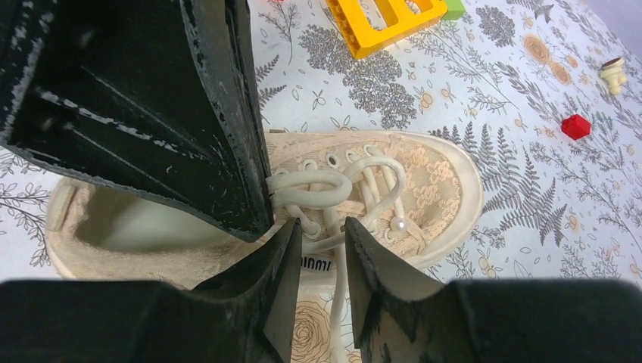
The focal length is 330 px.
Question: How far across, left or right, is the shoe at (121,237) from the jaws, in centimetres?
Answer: From here, 7.7 cm to the left.

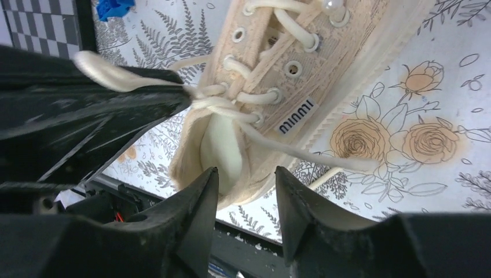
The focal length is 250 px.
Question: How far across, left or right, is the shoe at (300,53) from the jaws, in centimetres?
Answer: From here, 2.7 cm to the right.

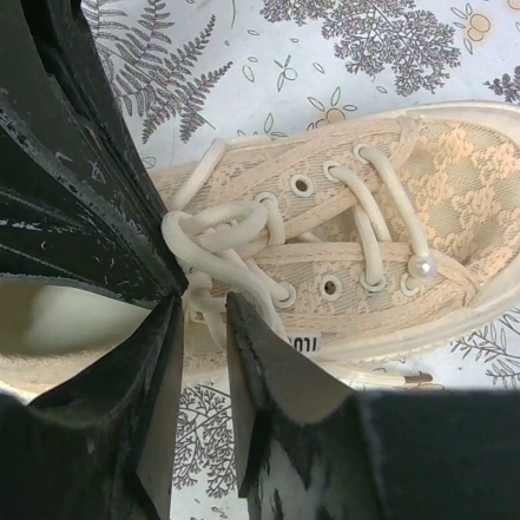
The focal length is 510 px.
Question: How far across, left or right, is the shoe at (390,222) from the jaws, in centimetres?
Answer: From here, 6.7 cm to the right.

